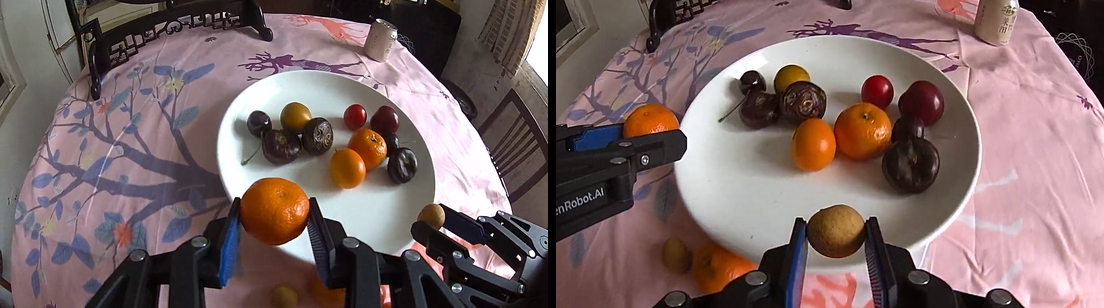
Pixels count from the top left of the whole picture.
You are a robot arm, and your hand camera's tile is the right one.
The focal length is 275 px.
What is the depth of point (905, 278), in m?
0.076
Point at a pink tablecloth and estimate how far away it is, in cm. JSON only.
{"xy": [1042, 178], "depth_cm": 20.5}
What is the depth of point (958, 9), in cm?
44.0
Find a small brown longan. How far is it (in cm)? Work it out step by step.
Location: (835, 230)
Edges: (807, 231), (864, 231)
Size in the image = 864 - 807 = 57 px
Actual size ≈ 2.4 cm
Distance = focal length * actual size / size in the image = 275 * 2.4 / 57 = 11.6 cm
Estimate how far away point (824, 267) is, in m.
0.142
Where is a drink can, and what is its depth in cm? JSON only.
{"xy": [996, 15], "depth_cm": 31.8}
